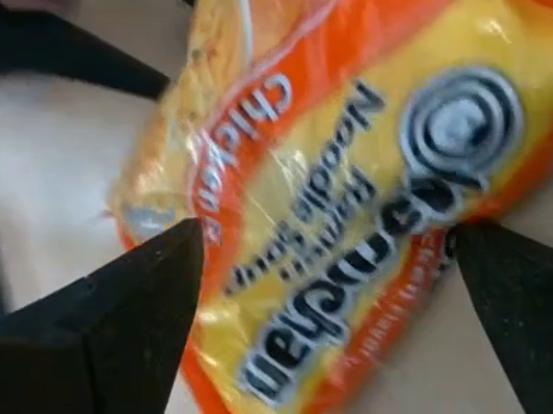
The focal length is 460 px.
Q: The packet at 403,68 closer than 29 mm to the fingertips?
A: No
